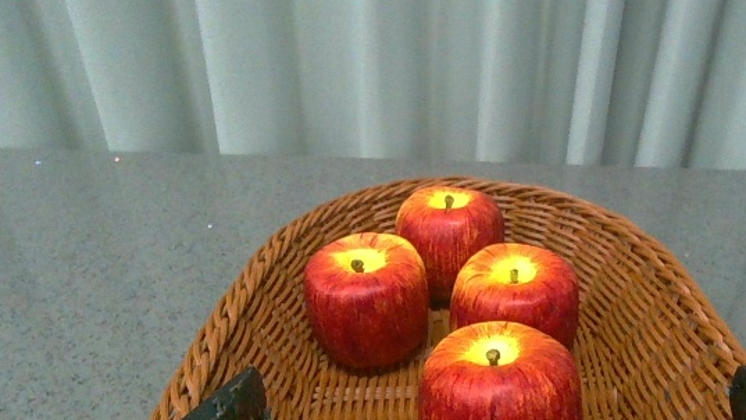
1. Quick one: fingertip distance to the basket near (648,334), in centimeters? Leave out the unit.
21.8
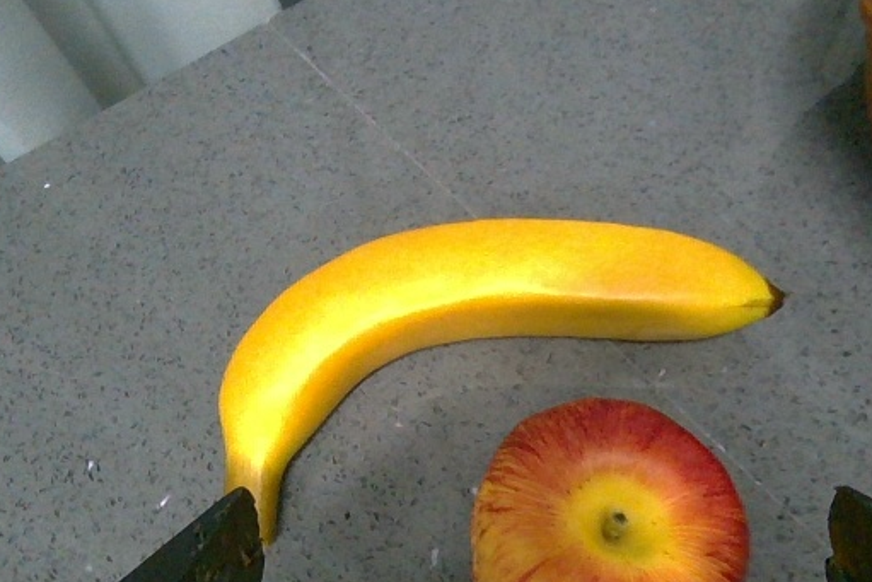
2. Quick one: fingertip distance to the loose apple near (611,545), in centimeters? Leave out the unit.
5.6
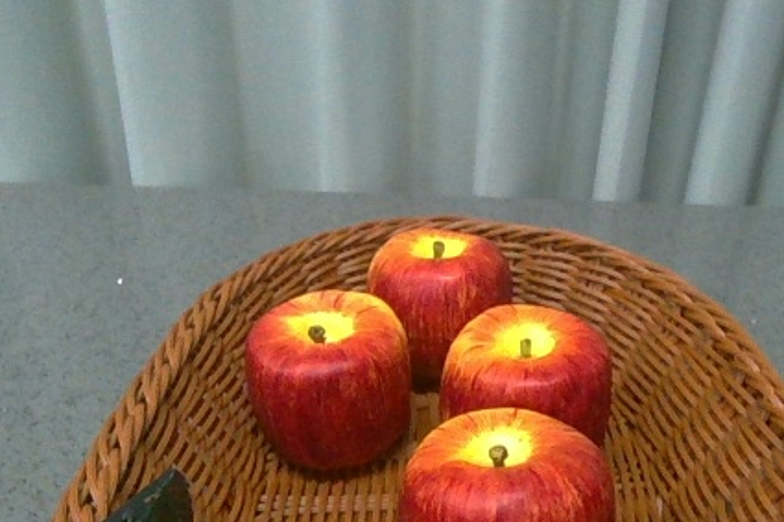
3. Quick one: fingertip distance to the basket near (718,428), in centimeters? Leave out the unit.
21.1
